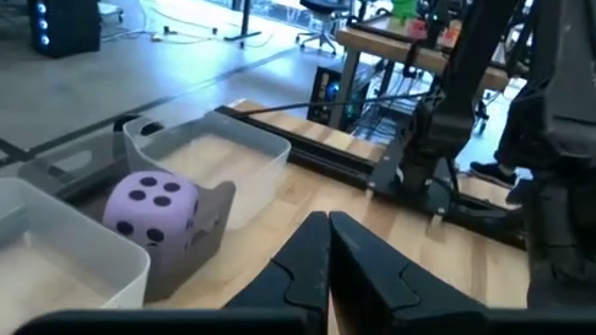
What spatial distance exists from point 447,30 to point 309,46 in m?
2.979

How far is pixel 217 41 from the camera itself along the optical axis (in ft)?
14.336

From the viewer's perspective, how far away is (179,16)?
480.7cm

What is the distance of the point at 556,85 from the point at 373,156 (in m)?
0.427

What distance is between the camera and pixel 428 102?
54.9cm

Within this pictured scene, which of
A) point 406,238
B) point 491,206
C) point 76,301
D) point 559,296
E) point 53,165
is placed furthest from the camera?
point 491,206

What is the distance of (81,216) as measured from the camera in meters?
0.353

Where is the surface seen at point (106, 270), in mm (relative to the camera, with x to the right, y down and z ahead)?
(-179, 96, 369)

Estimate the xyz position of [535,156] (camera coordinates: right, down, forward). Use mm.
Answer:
(195, -9, 325)

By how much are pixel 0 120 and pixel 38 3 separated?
1.387 metres

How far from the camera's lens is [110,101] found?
2686mm

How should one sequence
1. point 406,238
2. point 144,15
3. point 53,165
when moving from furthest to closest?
point 144,15
point 406,238
point 53,165

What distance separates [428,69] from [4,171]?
6.589 ft

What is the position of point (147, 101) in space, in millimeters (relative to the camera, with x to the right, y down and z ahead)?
(-1064, -469, 2788)

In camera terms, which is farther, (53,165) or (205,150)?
(205,150)

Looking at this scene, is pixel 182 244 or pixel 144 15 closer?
pixel 182 244

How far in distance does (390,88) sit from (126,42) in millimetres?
2603

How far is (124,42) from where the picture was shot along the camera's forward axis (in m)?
3.827

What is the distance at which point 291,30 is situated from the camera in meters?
4.948

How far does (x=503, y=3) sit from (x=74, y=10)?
3.636 m

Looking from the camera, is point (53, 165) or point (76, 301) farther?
point (53, 165)

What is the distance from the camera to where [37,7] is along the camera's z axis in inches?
121.74

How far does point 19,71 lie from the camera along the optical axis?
2847 millimetres
